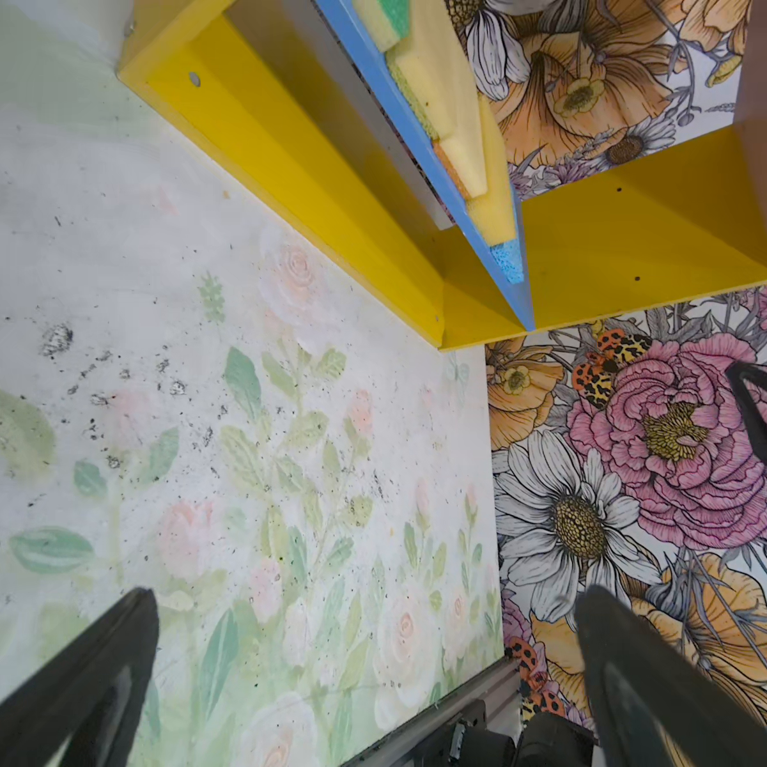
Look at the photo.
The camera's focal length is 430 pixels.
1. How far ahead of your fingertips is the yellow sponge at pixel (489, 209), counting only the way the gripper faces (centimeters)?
33.4
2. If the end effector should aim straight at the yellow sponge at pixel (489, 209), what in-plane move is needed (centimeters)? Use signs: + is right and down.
(11.0, -3.6)
